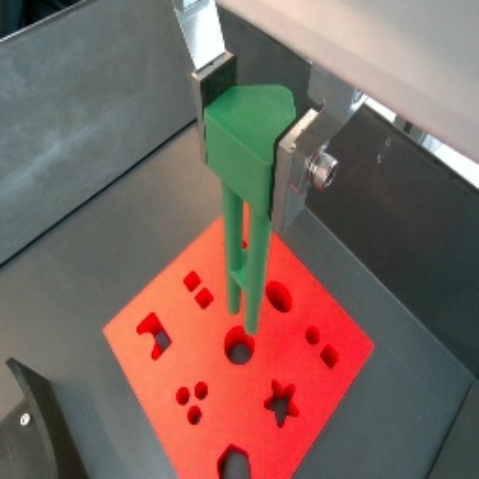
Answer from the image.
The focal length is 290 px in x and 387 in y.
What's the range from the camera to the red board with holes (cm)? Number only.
31.7
